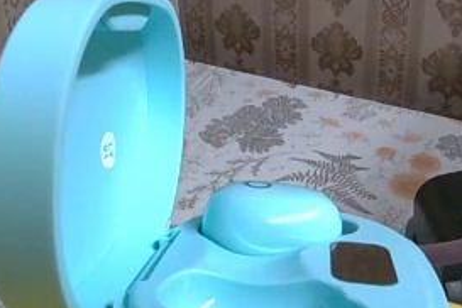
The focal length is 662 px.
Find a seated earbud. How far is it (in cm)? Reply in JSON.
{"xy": [259, 215], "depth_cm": 9.4}
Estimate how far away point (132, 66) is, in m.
0.101
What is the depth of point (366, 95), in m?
0.820
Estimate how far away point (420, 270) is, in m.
0.085
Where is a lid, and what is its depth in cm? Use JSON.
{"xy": [85, 146], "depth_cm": 8.6}
